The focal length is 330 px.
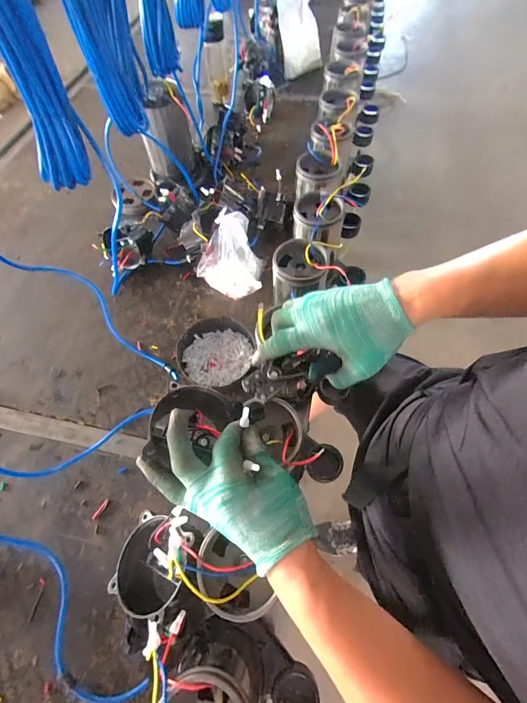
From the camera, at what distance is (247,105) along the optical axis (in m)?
1.023

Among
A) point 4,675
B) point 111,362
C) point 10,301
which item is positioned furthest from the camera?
point 10,301

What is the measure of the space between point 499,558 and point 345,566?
1091mm

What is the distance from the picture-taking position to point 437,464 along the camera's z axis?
0.307m

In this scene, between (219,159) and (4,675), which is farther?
(219,159)

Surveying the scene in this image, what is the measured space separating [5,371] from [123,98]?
53.6 centimetres

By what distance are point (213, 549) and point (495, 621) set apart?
25.1cm

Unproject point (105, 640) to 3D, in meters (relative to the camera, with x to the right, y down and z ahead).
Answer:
(-0.216, 0.396, 0.449)

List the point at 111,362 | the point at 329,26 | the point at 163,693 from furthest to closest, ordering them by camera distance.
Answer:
the point at 329,26 > the point at 111,362 > the point at 163,693

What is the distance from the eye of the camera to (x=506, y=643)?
20.4 cm

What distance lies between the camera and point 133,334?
671 millimetres

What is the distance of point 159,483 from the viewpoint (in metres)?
0.327

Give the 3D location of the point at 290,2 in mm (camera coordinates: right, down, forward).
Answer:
(86, -1100, 1035)

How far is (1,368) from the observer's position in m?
0.648

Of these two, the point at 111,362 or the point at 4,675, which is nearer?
the point at 4,675

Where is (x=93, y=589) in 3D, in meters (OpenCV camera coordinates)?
(-0.247, 0.345, 0.476)

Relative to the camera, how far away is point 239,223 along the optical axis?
0.666 meters

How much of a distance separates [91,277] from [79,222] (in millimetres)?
198

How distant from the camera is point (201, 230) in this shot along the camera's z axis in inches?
26.95

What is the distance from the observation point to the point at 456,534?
25.9cm

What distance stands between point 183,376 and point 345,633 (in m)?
0.441

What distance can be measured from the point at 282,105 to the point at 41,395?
1.077 meters

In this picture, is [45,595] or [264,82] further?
[264,82]
